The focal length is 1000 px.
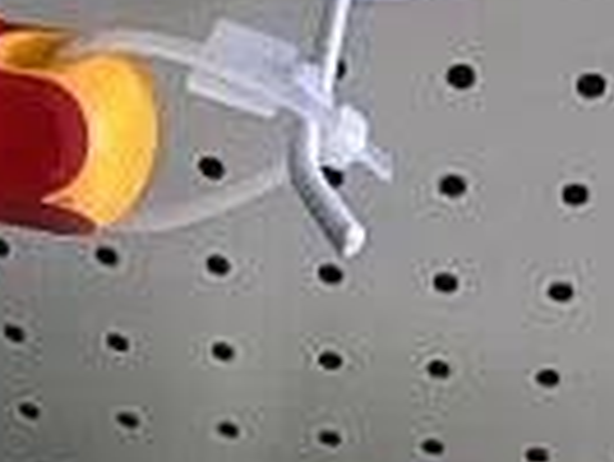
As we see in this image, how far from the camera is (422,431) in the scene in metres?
0.284

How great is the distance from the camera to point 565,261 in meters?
0.244

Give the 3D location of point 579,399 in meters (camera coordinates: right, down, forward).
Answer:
(0.073, 0.045, 0.270)

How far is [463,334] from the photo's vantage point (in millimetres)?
262

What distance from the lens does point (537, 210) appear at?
237 millimetres

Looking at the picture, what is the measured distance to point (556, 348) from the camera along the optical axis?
0.260 m

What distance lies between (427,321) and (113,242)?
0.083m

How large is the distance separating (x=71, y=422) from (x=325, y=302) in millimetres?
90

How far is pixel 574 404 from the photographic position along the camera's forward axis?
270mm

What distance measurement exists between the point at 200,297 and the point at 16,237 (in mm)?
50

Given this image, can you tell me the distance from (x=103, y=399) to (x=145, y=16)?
0.121 metres

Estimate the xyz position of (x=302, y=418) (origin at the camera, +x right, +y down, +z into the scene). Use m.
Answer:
(-0.001, 0.051, 0.288)

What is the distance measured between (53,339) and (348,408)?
0.083 m

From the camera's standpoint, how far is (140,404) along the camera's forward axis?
0.965ft

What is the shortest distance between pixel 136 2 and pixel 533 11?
88mm

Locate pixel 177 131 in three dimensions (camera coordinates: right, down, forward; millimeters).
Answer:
(-30, -24, 239)

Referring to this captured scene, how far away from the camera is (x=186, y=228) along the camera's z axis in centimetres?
25.6

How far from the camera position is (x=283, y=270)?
0.849ft
